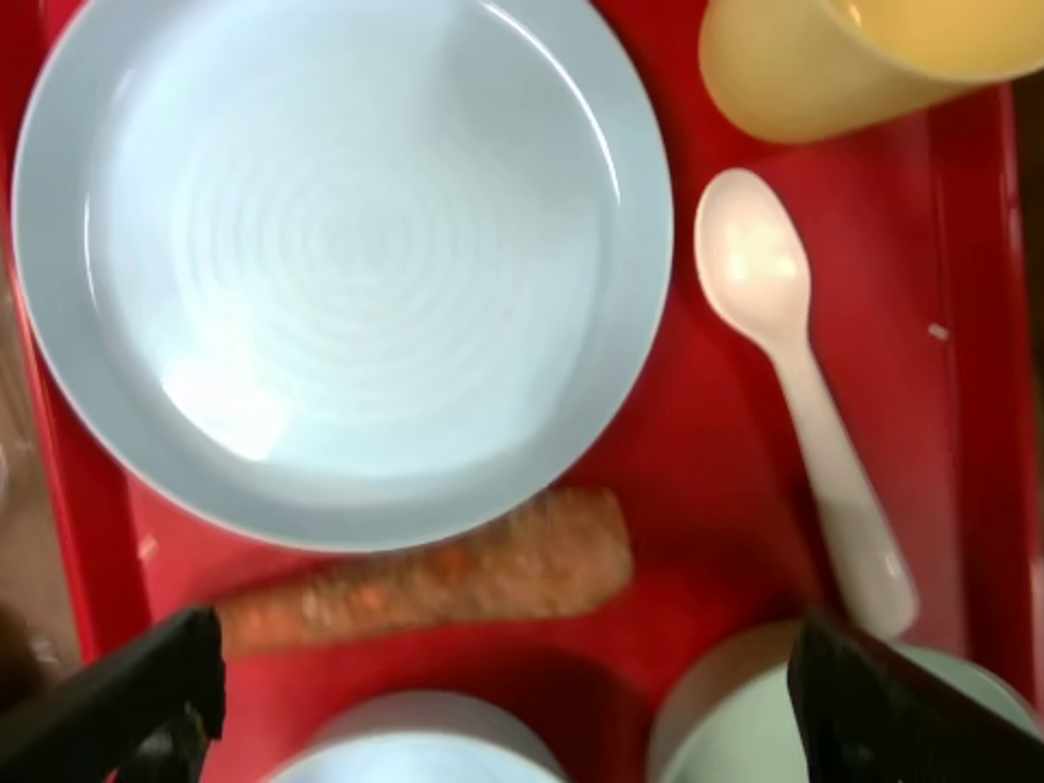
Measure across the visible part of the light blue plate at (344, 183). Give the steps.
True size ≈ 18.1 cm
Opposite edges: (20, 275), (666, 275)
Apparent size = 666 − 20 = 646 px
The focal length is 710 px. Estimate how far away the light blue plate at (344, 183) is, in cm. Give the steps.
Depth = focal length × true size / apparent size = 710 × 18.1 / 646 = 19.9 cm
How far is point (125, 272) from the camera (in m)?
0.210
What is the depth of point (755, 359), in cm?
22.6
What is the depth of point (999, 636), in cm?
23.1
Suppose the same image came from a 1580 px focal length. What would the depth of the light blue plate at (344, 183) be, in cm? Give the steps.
Depth = focal length × true size / apparent size = 1580 × 18.1 / 646 = 44.3 cm
